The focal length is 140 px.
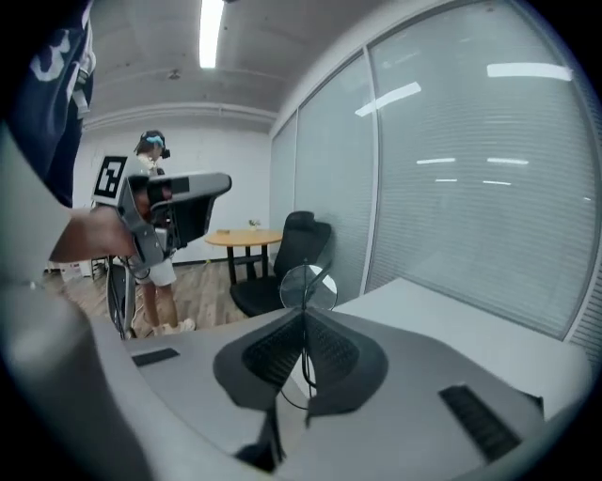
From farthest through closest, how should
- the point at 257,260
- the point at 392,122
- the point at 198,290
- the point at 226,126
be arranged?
the point at 226,126, the point at 198,290, the point at 257,260, the point at 392,122

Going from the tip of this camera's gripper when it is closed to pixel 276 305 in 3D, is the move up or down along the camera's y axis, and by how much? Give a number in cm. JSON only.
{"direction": "down", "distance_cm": 38.3}

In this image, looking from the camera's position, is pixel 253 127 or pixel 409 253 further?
pixel 253 127

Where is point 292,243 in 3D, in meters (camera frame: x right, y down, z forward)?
(-0.116, 0.036, 1.300)

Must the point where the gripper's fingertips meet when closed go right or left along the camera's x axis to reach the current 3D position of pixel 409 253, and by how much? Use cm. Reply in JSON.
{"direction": "right", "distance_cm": 53.3}

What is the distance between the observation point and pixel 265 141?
241.8 cm

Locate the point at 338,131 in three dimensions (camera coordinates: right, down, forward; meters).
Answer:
(0.261, -0.854, 0.942)

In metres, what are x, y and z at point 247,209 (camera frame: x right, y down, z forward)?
(-1.075, -0.586, 2.557)

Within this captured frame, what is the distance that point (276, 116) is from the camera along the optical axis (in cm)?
202.4

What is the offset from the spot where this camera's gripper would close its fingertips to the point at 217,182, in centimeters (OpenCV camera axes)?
(-10.5, -12.7, 5.4)

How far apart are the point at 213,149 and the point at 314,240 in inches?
101.68

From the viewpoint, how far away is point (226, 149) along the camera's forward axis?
7.139 feet

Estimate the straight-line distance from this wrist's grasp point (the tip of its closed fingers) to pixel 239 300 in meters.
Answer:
0.976

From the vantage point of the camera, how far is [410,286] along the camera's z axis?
0.568m

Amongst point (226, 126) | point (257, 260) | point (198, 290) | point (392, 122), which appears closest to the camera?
point (392, 122)

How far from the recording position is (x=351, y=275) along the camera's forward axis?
99.2 centimetres

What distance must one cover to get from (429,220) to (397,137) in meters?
0.464

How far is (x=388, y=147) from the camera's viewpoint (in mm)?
643

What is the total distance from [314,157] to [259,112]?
175.9 centimetres

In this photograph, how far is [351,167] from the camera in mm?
896

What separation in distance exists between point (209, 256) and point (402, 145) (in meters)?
3.051

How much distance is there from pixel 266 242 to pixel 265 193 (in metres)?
1.633

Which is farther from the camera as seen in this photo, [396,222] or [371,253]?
[371,253]

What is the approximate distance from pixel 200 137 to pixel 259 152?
115.6cm

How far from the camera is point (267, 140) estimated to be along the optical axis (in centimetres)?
243.0

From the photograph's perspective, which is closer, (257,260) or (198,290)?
(257,260)

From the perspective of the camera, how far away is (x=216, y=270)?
2197 mm
